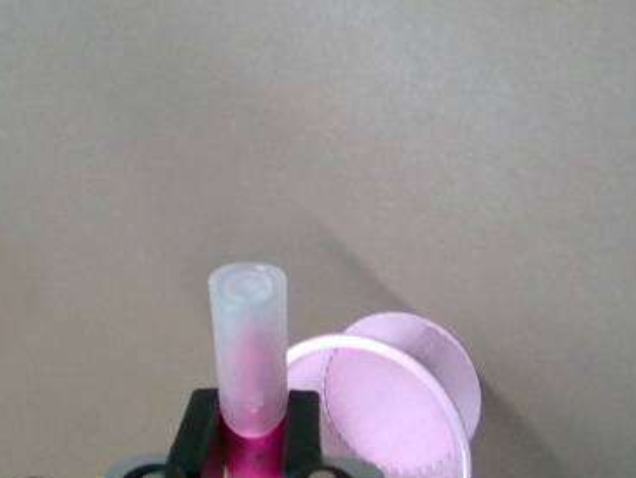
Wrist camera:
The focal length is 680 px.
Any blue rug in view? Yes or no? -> No.
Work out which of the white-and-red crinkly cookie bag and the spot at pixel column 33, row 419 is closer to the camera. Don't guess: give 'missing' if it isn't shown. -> missing
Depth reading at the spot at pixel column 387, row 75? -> 34.3 cm.
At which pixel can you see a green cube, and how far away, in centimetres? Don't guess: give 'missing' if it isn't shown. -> missing
